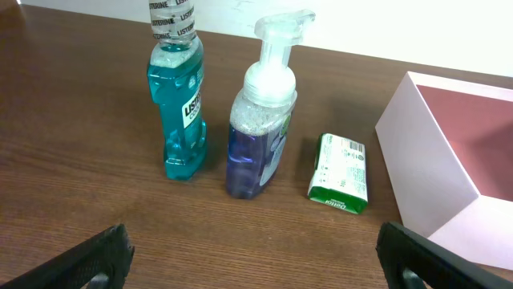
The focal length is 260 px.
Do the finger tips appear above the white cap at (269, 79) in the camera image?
Nope.

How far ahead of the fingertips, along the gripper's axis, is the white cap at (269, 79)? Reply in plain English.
Along the gripper's pointing direction, the white cap at (269, 79) lies ahead of the fingertips by 12.4 centimetres.

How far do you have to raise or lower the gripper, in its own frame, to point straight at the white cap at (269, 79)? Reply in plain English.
The gripper's vertical error to the white cap at (269, 79), expressed in its own frame, is 3.1 centimetres up.

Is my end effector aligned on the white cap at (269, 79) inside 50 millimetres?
yep

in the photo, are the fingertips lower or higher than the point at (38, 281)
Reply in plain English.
The fingertips are higher in the photo.

